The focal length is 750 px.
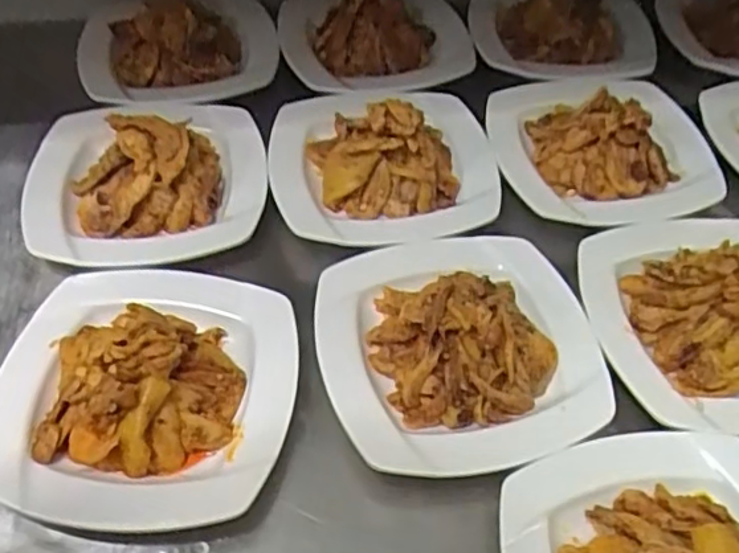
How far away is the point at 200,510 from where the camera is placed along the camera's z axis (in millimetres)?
456

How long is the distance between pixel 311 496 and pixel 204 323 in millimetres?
148

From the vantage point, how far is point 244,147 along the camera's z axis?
637mm

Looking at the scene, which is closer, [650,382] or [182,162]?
[650,382]

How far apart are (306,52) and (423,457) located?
399 mm

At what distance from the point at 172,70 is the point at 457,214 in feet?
1.028

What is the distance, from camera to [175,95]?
685mm

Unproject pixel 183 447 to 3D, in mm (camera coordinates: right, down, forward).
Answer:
(-122, 112, 487)

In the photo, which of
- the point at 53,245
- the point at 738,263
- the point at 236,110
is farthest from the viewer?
the point at 236,110

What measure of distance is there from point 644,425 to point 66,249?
442 mm

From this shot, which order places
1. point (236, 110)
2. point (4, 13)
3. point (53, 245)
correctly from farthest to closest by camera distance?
point (4, 13) → point (236, 110) → point (53, 245)

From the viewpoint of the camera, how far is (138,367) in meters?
0.470

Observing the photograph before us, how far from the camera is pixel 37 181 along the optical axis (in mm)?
617

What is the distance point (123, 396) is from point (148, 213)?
17.8 centimetres

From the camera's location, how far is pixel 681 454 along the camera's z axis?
0.497m

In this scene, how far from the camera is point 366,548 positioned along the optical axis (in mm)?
478

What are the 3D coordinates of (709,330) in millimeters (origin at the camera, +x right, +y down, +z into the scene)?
(240, 38, 527)

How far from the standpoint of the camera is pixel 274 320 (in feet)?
1.771

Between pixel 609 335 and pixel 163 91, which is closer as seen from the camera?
pixel 609 335

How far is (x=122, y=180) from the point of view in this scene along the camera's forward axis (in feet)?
1.914

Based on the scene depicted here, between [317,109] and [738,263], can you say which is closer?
[738,263]

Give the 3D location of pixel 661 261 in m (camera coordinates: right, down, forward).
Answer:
(0.224, -0.012, 0.572)

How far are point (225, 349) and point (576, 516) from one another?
0.860 feet
